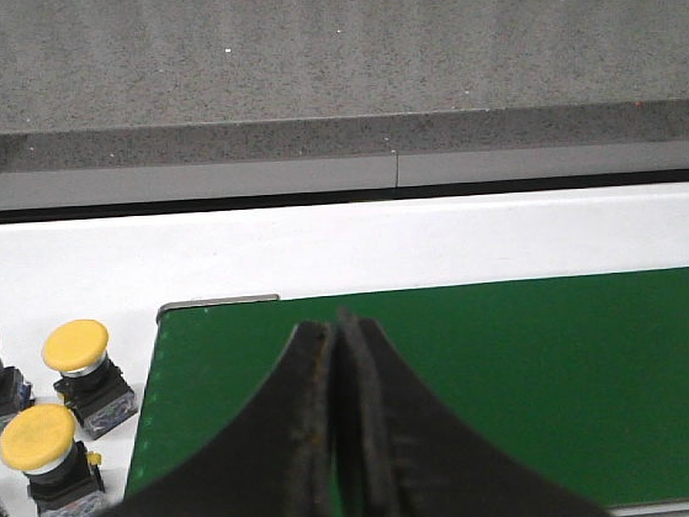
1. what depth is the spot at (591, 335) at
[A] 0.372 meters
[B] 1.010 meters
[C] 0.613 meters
A
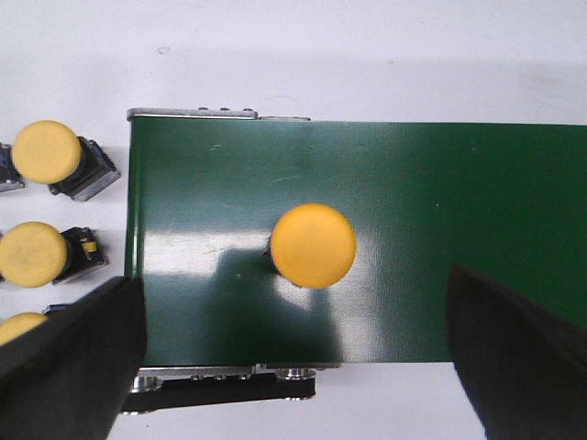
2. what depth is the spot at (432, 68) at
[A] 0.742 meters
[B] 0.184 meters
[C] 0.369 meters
C
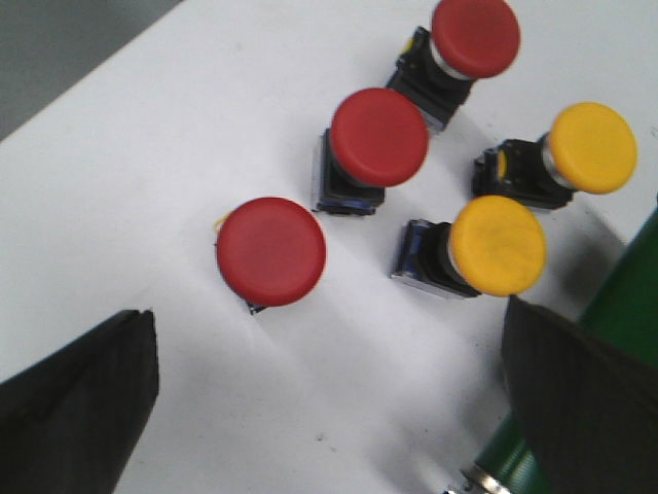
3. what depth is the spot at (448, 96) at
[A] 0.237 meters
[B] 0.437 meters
A
